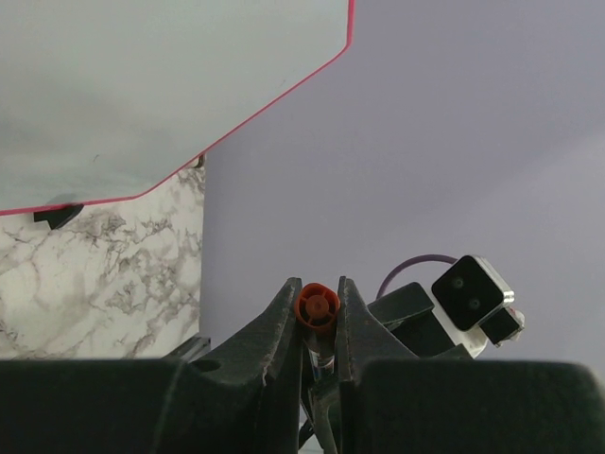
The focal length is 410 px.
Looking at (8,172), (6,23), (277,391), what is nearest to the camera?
(277,391)

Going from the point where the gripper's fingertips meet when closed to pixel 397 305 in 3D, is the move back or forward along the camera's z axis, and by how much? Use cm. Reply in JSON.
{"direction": "forward", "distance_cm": 10.2}

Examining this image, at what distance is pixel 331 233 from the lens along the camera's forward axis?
32.89 inches

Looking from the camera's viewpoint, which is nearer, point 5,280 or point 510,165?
point 5,280

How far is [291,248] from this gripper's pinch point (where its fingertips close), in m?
0.69

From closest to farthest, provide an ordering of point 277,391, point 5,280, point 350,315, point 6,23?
point 277,391, point 350,315, point 6,23, point 5,280

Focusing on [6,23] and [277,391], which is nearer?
[277,391]

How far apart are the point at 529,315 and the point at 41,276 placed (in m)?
0.82

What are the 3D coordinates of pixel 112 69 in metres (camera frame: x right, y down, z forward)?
(-0.097, -0.081, 0.220)

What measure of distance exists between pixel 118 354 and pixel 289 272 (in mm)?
386

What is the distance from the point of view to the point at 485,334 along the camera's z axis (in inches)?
10.64

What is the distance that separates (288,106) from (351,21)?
0.48m

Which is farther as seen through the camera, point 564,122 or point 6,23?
point 564,122

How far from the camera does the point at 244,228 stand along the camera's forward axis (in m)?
0.85

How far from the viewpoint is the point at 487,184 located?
80.3cm

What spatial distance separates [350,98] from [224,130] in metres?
0.44

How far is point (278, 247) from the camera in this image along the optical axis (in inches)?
33.25

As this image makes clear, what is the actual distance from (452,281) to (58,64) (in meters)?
0.26

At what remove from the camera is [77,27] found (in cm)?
17.6

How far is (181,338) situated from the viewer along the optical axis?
2.386 ft

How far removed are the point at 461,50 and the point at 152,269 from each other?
0.71 m

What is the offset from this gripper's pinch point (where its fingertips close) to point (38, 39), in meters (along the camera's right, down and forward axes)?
(-0.109, -0.094, 0.021)

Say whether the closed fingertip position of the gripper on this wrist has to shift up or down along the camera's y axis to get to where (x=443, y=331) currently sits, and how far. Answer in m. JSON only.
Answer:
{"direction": "down", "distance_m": 0.047}

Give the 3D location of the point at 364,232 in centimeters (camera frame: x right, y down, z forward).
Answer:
(12.7, 1.1, 82.9)

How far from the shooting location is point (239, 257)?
2.793 ft

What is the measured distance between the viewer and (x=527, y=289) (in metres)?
0.79

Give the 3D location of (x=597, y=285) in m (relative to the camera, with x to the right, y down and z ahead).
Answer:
(0.604, 0.119, 0.779)
